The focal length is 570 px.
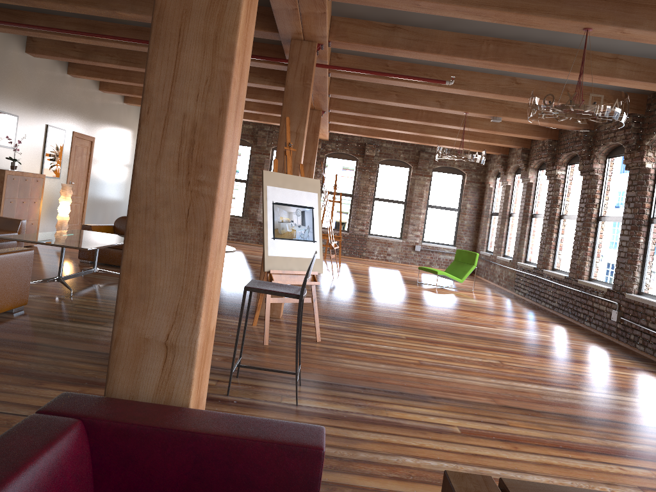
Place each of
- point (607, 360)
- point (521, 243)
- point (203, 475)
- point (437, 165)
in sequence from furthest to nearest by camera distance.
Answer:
point (437, 165) > point (521, 243) > point (607, 360) > point (203, 475)

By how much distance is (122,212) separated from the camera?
14437mm

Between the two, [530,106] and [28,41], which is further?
[28,41]

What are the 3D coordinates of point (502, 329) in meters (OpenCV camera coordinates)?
(2.32, 1.46, 7.53)

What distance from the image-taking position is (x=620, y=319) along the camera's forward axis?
7704 millimetres

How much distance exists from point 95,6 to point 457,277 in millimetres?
8150

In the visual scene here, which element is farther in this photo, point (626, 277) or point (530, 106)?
point (626, 277)

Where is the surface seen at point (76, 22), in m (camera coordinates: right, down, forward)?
(-3.41, -2.67, 7.69)

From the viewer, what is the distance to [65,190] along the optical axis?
986 cm

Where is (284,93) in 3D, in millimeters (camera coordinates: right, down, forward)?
(-476, -1393, 6247)

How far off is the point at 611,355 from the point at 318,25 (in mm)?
5071

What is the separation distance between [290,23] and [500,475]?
14.7ft

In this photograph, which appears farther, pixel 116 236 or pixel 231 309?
pixel 116 236

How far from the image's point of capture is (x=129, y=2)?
245 inches

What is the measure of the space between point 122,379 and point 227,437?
46cm

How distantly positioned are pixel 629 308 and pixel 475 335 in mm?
2328

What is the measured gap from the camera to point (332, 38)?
6.23m

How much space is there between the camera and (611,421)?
4215 millimetres

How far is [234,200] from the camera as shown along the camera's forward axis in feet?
51.4

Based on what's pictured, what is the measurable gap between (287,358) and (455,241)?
11600mm

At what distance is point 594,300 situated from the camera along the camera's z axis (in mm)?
8485

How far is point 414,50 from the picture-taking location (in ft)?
20.4

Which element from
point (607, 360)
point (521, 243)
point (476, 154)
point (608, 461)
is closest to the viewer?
point (608, 461)
